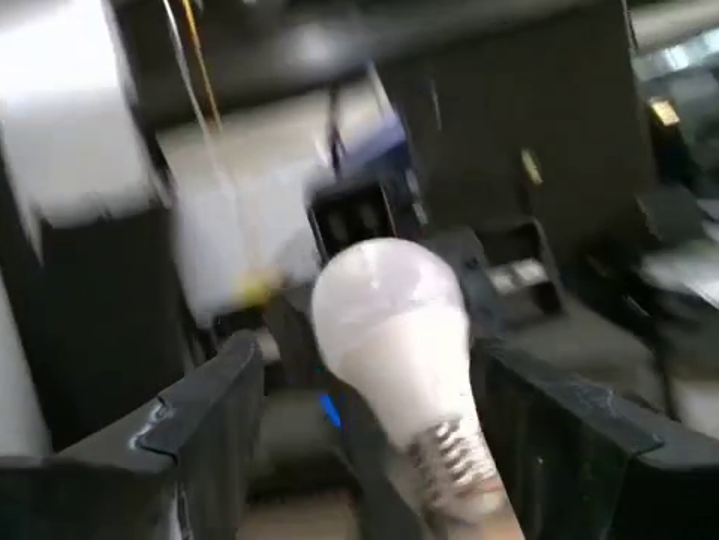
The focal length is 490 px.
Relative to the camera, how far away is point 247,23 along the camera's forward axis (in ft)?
9.799

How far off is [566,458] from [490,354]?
2.6cm

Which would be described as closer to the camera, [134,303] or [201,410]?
[201,410]

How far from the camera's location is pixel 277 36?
2986mm

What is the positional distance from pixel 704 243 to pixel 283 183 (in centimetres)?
219.9

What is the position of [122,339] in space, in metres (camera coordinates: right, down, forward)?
(-0.825, 0.242, 1.621)

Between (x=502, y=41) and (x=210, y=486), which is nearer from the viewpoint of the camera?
(x=210, y=486)

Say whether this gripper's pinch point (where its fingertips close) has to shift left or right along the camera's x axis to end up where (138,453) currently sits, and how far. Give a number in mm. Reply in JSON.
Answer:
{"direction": "left", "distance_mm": 29}

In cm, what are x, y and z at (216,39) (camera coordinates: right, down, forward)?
(-91.0, -146.0, 301.2)

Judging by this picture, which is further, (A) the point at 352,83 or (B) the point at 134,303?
(A) the point at 352,83

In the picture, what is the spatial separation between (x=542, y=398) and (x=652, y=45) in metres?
3.412

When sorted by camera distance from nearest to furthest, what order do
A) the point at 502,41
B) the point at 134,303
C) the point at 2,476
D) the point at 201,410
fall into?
the point at 2,476, the point at 201,410, the point at 134,303, the point at 502,41

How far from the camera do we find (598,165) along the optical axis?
286.2 cm

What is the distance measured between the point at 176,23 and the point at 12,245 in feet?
9.788

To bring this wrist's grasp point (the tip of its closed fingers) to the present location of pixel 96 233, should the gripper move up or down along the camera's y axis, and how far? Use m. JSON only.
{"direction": "up", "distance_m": 0.153}

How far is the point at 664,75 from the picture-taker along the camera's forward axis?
281.7 centimetres

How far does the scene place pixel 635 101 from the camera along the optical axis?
9.310ft

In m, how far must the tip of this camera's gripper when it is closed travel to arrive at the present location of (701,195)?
2.658

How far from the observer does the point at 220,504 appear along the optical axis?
7.4cm

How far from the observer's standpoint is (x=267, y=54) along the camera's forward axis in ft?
9.851

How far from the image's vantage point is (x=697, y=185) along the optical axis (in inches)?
99.77

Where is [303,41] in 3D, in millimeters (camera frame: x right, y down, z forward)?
(-350, -1411, 2976)

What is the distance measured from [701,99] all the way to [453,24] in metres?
1.427

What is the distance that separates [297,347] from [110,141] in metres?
3.238

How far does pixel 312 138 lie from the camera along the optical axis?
9.944 ft

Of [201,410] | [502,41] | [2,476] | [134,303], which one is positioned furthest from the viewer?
[502,41]

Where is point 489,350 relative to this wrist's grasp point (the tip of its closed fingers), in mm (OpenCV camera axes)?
(23, -3, -12)
